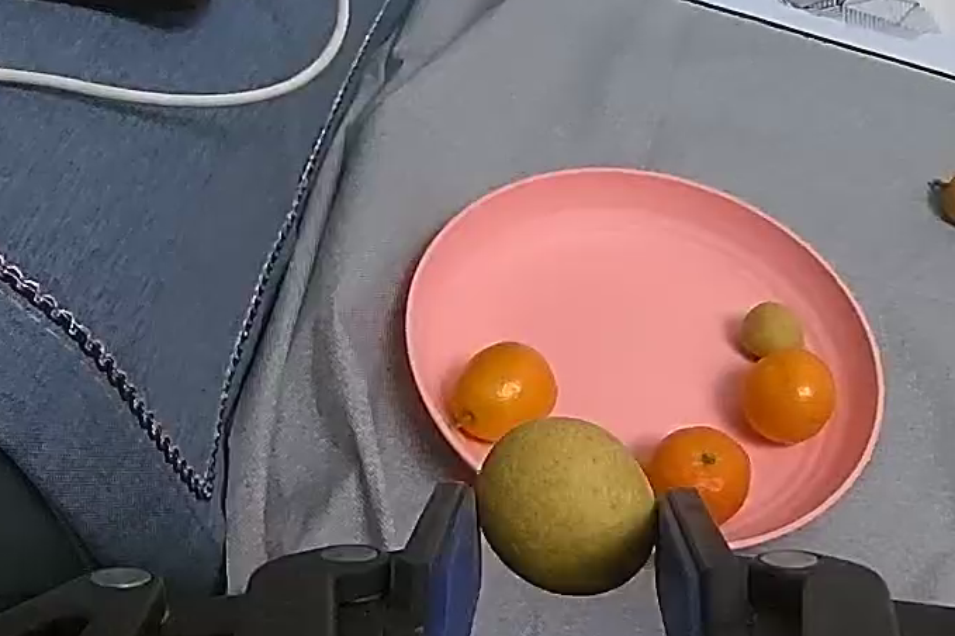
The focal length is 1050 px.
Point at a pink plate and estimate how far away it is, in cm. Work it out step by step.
Location: (627, 272)
Endpoints: (413, 273), (879, 414)
Span in pixels = √((879 - 413)² + (414 - 273)²) = 487 px
Physical span ≈ 20.1 cm
Distance = focal length · physical span / span in pixels = 1050 · 20.1 / 487 = 43.3 cm
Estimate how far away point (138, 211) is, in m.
0.287
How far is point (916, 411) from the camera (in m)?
0.453
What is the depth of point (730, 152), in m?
0.557
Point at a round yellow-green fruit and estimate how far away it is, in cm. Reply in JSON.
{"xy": [566, 500], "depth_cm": 13.9}
